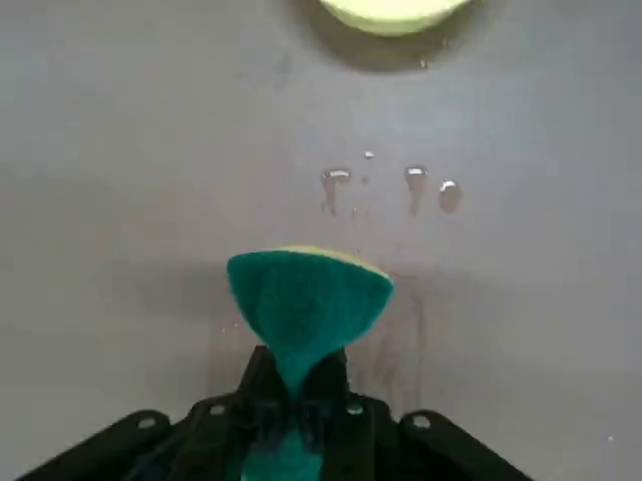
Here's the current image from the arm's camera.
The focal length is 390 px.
The spot at (412,304) is how far from the camera?
about 22.6 cm
Depth check: is the spot at (150,78) in front of the spot at (265,278) from the camera's point of view? Return a boolean.
false
Please determine whether the spot at (44,446) is closer to the camera than the spot at (211,43). Return a boolean.
false
